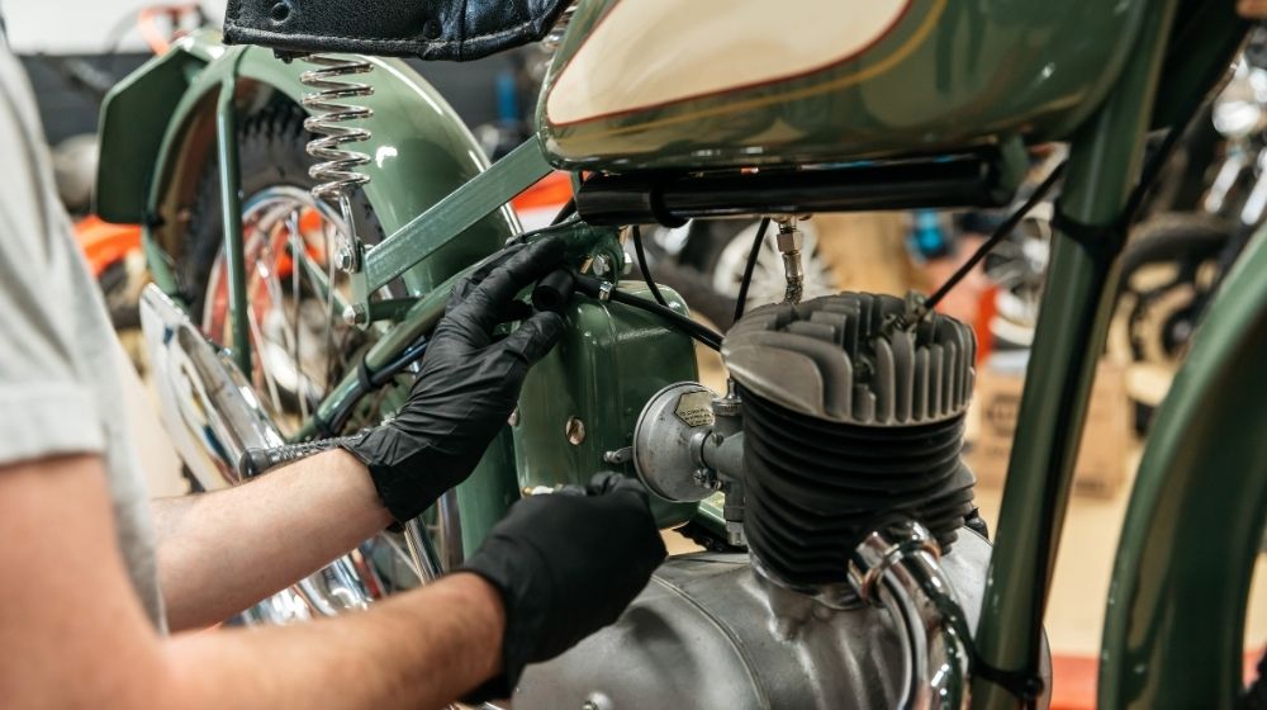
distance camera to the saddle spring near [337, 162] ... 1.277m
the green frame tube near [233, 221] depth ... 1.377m
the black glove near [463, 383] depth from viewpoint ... 1.113m
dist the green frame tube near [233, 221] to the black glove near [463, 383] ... 0.350m
